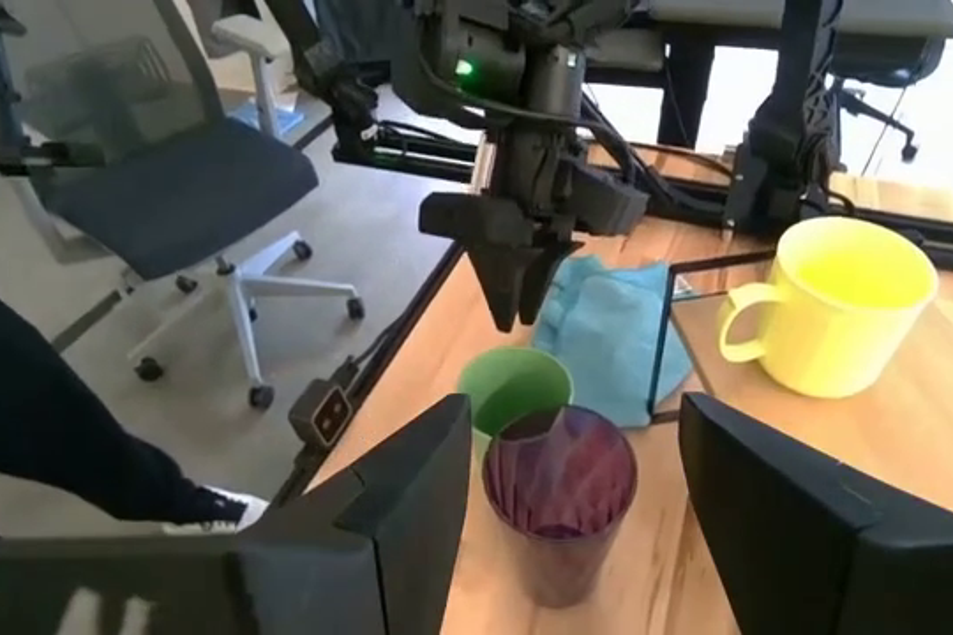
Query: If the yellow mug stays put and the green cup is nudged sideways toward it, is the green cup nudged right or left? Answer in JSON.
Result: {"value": "right"}
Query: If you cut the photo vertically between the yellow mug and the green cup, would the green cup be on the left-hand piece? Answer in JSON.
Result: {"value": "yes"}
